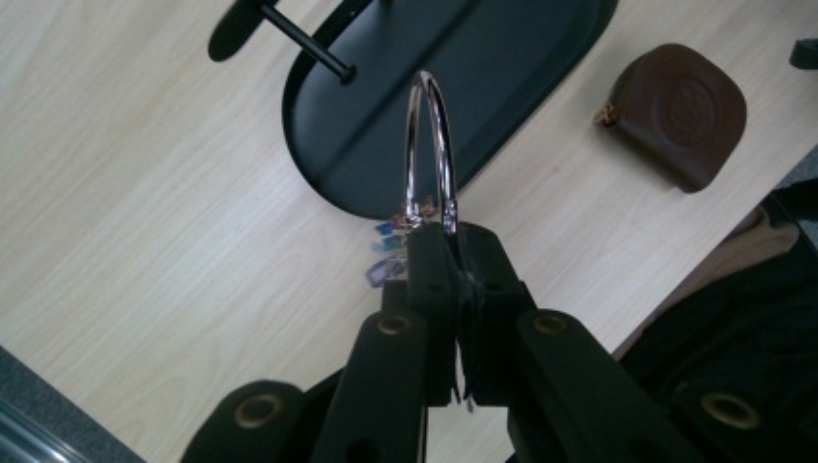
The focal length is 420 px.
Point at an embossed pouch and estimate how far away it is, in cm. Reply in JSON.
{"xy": [674, 110], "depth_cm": 31.3}
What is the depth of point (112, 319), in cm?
32.7
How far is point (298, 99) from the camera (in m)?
0.322
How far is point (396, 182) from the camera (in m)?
0.335
